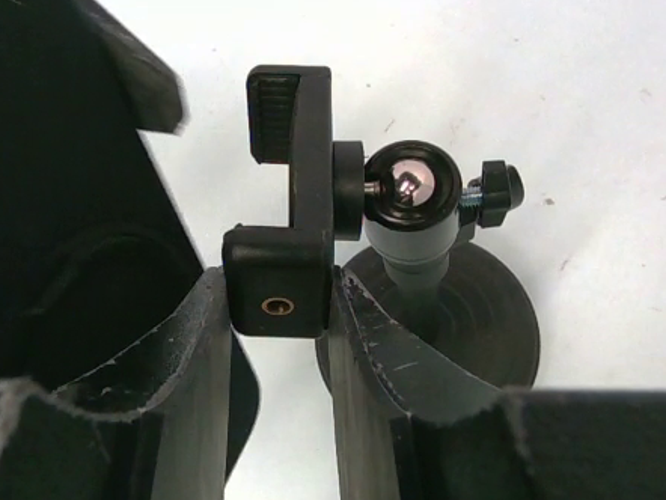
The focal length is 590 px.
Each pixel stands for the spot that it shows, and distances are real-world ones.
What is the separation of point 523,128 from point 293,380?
196 millimetres

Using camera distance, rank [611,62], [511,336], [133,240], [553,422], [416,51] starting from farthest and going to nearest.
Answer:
1. [416,51]
2. [611,62]
3. [511,336]
4. [133,240]
5. [553,422]

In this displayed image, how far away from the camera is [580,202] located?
32.8 cm

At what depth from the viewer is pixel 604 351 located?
11.79 inches

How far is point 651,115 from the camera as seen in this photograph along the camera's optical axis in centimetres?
33.6

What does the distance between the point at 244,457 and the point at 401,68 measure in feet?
0.84

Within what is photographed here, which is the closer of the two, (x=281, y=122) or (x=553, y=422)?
(x=553, y=422)

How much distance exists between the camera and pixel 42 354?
9.8 cm

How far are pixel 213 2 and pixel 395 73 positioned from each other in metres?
0.17

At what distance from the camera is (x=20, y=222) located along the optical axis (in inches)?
3.54

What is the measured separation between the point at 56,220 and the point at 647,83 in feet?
1.14

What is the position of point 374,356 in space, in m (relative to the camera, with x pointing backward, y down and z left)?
(-0.092, 0.016, -0.006)

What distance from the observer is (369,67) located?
1.278 feet

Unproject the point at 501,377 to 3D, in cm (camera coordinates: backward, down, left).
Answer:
(-29.1, 6.0, -8.0)

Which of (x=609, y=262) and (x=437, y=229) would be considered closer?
(x=437, y=229)

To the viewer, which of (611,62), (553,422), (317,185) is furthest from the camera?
(611,62)

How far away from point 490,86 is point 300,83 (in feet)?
0.77

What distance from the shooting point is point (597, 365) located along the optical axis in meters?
0.30

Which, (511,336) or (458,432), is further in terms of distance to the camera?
(511,336)

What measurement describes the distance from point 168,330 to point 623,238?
0.28 meters

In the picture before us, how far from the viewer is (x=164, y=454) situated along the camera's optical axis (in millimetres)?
63

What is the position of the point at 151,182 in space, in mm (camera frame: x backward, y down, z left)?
(-114, -13, 36)

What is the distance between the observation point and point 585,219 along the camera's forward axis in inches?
12.76
